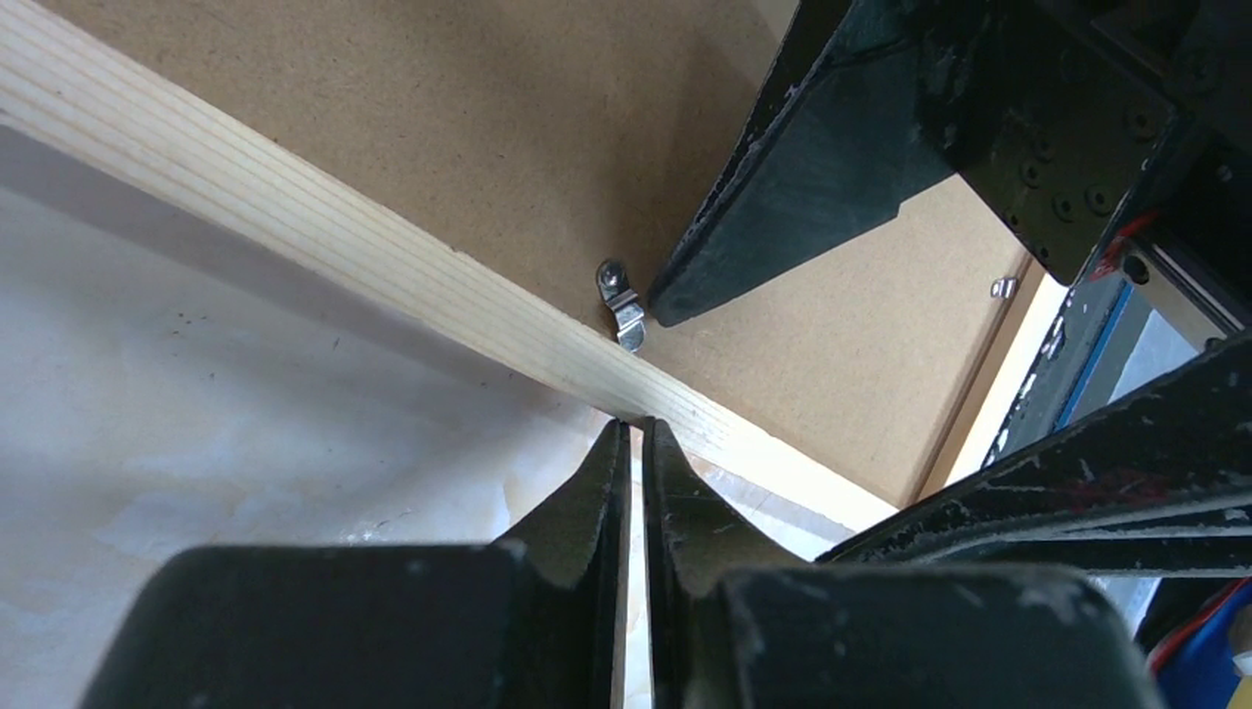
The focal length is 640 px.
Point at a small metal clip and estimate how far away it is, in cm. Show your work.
Pixel: (619, 296)
Opposite edges: (606, 260), (639, 347)
Apparent size = sqrt((639 - 606)^2 + (347 - 260)^2) = 93 px
Real size: about 2.3 cm
Depth = focal length * real size / apparent size = 640 * 2.3 / 93 = 15.8 cm
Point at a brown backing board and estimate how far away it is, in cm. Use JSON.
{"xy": [532, 118], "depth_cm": 12.4}
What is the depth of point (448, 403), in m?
0.14
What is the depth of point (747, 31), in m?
0.15
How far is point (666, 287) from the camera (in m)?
0.14
